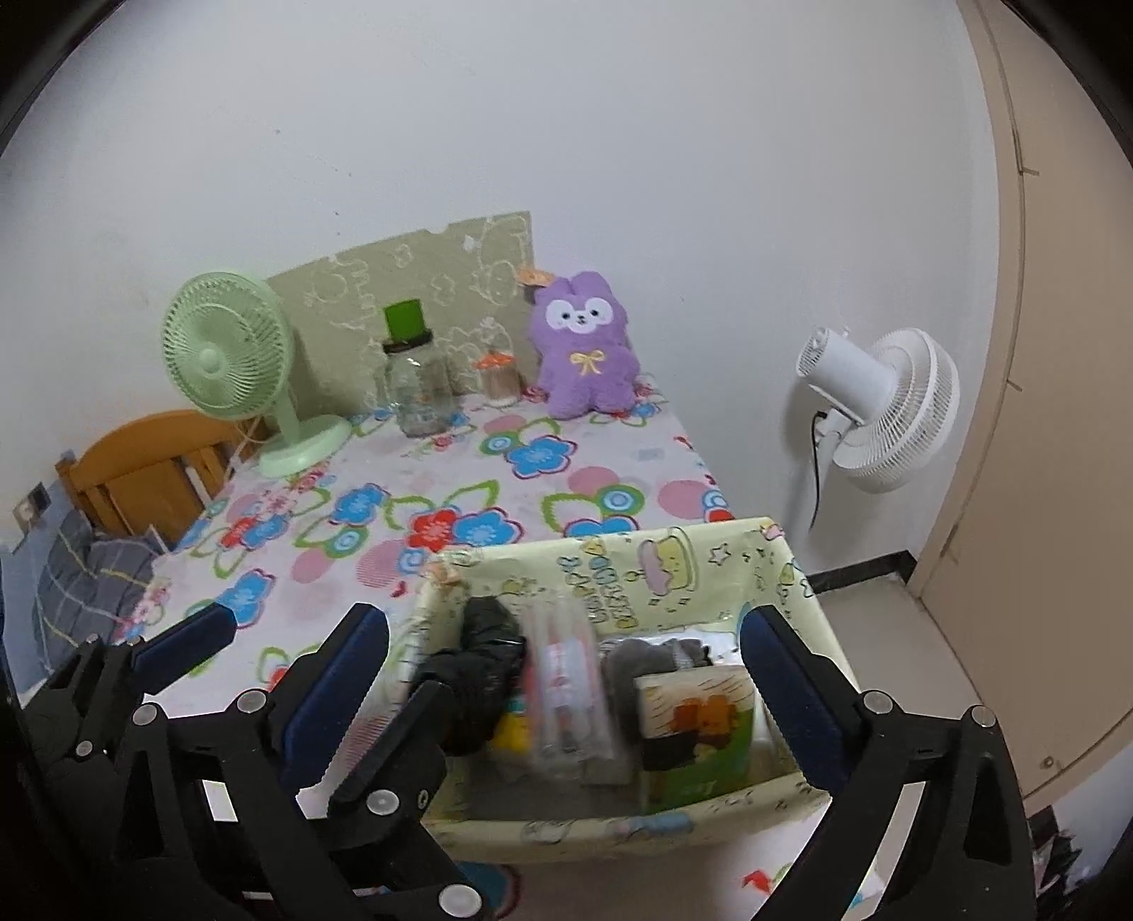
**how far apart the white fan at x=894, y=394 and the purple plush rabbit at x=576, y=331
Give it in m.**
0.494

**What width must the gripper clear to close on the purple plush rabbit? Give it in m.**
0.120

